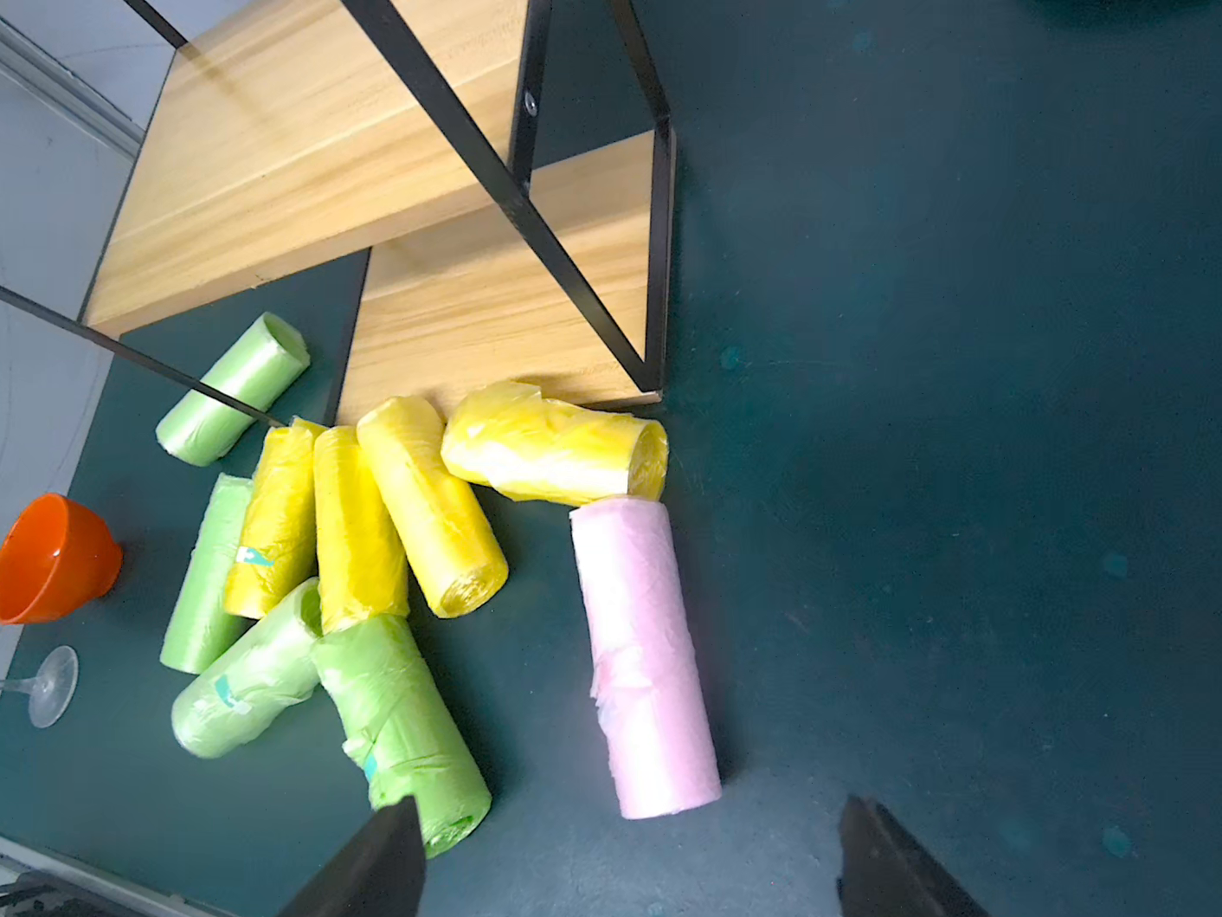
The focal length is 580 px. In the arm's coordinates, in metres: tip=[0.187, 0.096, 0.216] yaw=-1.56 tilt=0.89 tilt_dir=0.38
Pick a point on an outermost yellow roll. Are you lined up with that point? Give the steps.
Outermost yellow roll: at (459, 565)
Going straight down, the gripper lands at: (803, 778)
Offset right in the image ≈ -0.178 m
Offset up in the image ≈ 0.104 m
Image right, in the arm's axes = (cos(yaw), sin(yaw)) = (cos(-1.56), sin(-1.56)) = (0.011, -1.000)
Image up, in the arm's axes = (-sin(yaw), cos(yaw)) = (1.000, 0.011)
Move = offset right × image right + offset up × image up = -0.178 × (0.011, -1.000) + 0.104 × (1.000, 0.011) = (0.102, 0.179) m
Target = tip + move = (0.187, 0.096) + (0.102, 0.179) = (0.289, 0.275) m
Length of the move = √(0.102² + 0.179²) = 0.206 m
Lined up (within 0.02 m)? 0.206 ≥ 0.02, so no
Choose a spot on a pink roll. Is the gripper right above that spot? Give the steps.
Pink roll: at (649, 698)
Going straight down, the gripper lands at: (803, 778)
Offset right in the image ≈ -0.059 m
Offset up in the image ≈ 0.032 m
Image right, in the arm's axes = (cos(yaw), sin(yaw)) = (cos(-1.56), sin(-1.56)) = (0.011, -1.000)
Image up, in the arm's axes = (-sin(yaw), cos(yaw)) = (1.000, 0.011)
Move = offset right × image right + offset up × image up = -0.059 × (0.011, -1.000) + 0.032 × (1.000, 0.011) = (0.031, 0.059) m
Target = tip + move = (0.187, 0.096) + (0.031, 0.059) = (0.218, 0.155) m
Length of the move = √(0.031² + 0.059²) = 0.067 m
Lined up (within 0.02 m)? 0.067 ≥ 0.02, so no
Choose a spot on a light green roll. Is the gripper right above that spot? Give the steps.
Light green roll: at (407, 748)
Going straight down, the gripper lands at: (803, 778)
Offset right in the image ≈ -0.199 m
Offset up in the image ≈ 0.010 m
Image right, in the arm's axes = (cos(yaw), sin(yaw)) = (cos(-1.56), sin(-1.56)) = (0.011, -1.000)
Image up, in the arm's axes = (-sin(yaw), cos(yaw)) = (1.000, 0.011)
Move = offset right × image right + offset up × image up = -0.199 × (0.011, -1.000) + 0.010 × (1.000, 0.011) = (0.008, 0.199) m
Target = tip + move = (0.187, 0.096) + (0.008, 0.199) = (0.195, 0.295) m
Length of the move = √(0.008² + 0.199²) = 0.199 m
Lined up (within 0.02 m)? 0.199 ≥ 0.02, so no
